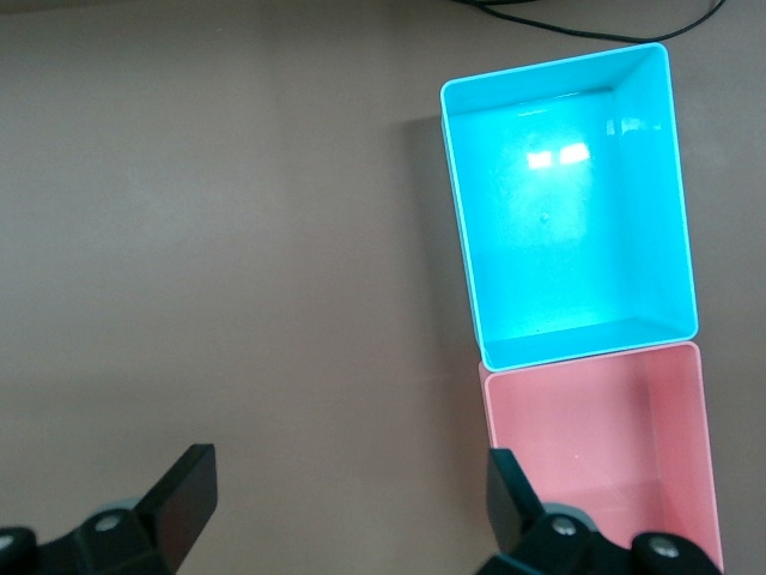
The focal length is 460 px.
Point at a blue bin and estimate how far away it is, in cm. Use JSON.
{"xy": [563, 149], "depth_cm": 59.3}
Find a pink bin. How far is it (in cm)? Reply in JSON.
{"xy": [605, 431], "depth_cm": 62.0}
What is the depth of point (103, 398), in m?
0.63
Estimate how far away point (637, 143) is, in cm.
55.8
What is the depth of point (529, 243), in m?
0.60
